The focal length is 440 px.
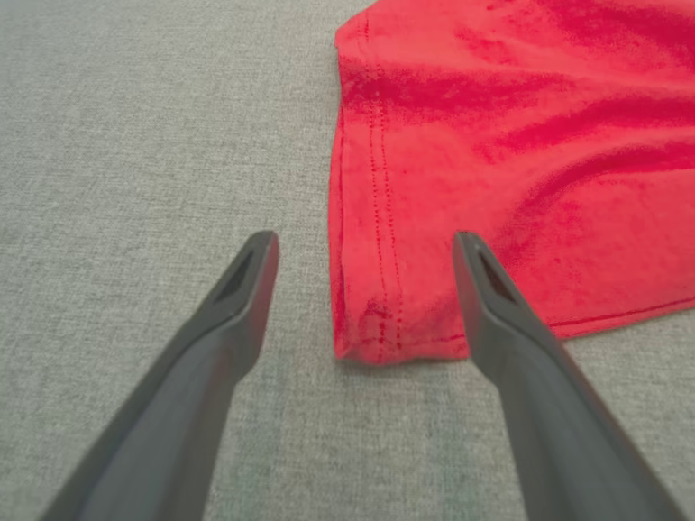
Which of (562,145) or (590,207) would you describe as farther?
(562,145)

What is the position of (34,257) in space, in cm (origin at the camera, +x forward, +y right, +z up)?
(15.8, -11.3, 0.1)

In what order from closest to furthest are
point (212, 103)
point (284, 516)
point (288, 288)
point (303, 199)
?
point (284, 516) → point (288, 288) → point (303, 199) → point (212, 103)

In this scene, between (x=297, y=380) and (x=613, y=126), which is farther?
(x=613, y=126)

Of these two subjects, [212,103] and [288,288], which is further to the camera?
[212,103]

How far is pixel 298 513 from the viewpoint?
0.12m

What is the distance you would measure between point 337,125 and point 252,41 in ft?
0.32

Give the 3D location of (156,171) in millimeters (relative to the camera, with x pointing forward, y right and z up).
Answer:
(180, -79, 37)

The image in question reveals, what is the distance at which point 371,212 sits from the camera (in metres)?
0.16

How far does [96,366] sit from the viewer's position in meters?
0.14

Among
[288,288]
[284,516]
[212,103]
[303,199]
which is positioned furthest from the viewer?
[212,103]

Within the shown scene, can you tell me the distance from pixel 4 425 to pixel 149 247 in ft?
0.22

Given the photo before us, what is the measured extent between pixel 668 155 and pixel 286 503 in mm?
191

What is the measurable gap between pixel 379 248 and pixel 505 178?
0.203 feet

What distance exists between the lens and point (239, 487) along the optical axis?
0.12 m

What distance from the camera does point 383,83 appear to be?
192 millimetres

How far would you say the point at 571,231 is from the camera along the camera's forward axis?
0.515 feet

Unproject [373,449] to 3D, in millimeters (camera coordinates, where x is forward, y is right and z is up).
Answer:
(126, 7, -52)

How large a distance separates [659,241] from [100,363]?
190 millimetres

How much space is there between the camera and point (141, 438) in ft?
0.21

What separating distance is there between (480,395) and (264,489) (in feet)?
0.21

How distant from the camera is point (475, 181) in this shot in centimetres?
17.0

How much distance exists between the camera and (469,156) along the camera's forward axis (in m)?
0.18
